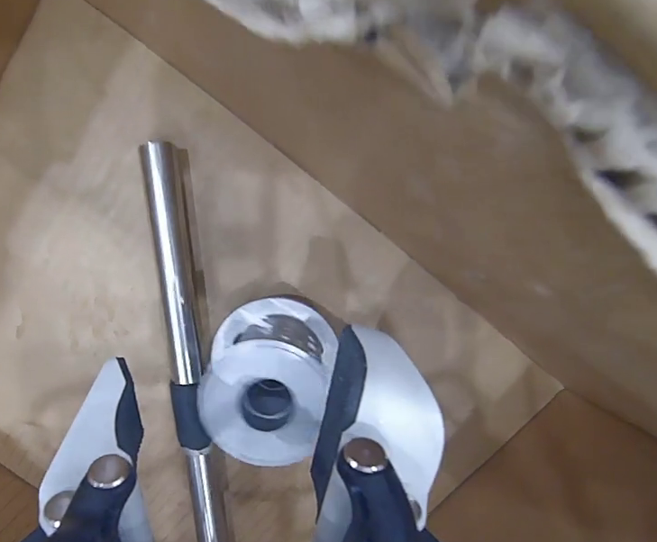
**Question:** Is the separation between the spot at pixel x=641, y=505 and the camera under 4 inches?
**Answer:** no

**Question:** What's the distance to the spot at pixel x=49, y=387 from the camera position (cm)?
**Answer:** 20.0 centimetres

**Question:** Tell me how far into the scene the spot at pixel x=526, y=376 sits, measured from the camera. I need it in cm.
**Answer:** 22.5 centimetres

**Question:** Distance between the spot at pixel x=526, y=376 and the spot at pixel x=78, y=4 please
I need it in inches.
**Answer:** 10.4 inches

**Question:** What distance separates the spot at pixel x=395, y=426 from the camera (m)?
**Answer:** 0.095 metres

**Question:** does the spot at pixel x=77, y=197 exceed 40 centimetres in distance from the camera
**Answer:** no

